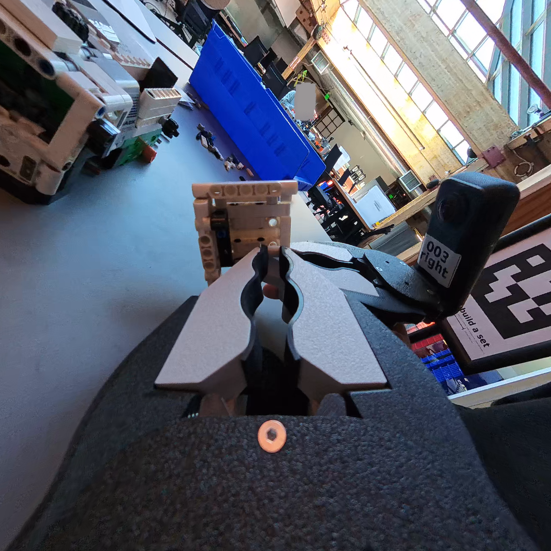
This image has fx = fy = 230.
Q: Of the surface at (465, 89) and the surface at (80, 378), which lies nearer to the camera? Reply in plain English.
A: Of the surface at (465, 89) and the surface at (80, 378), the camera is closer to the surface at (80, 378).
Q: What's the distance from my viewpoint to the surface at (274, 375)? Reply in plain English.
A: Measured from the camera, the surface at (274, 375) is 0.173 metres away.
Q: Find the depth of the surface at (288, 243). Reply in plain English.
A: From the lens, the surface at (288, 243) is about 0.155 metres away.
